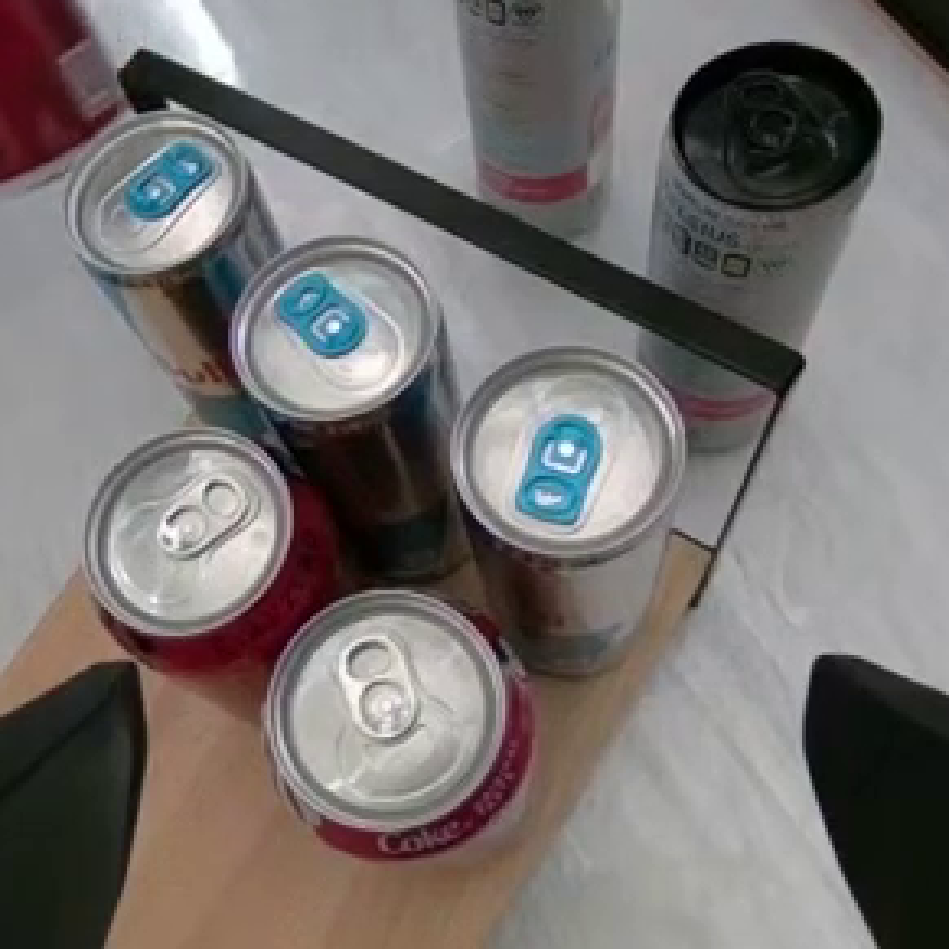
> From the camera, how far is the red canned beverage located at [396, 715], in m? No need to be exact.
0.24 meters
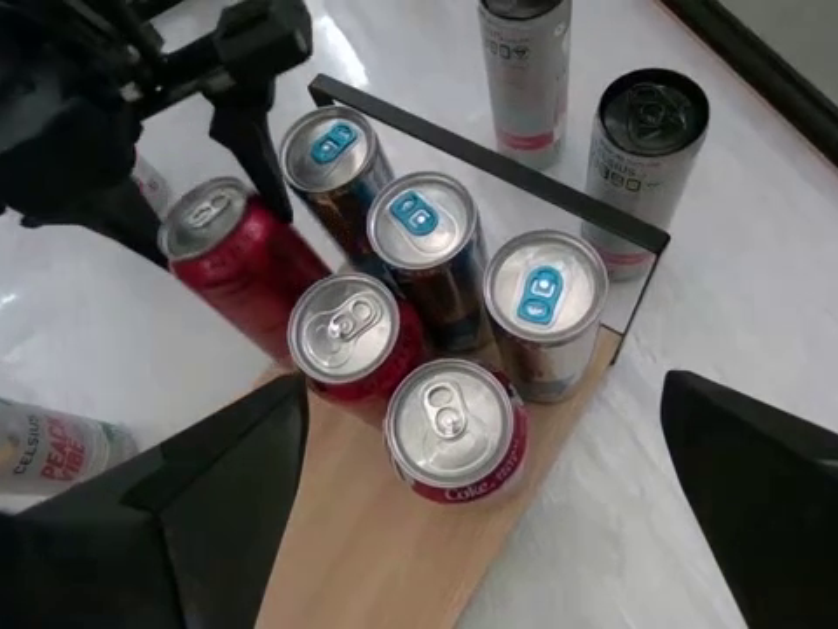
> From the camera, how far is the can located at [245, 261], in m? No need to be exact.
0.27 meters
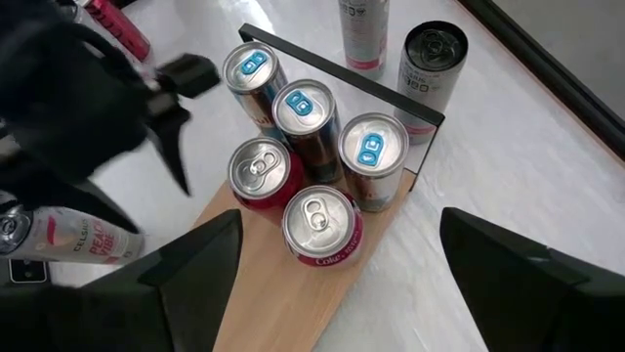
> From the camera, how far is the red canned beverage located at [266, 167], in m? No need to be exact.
0.26 meters
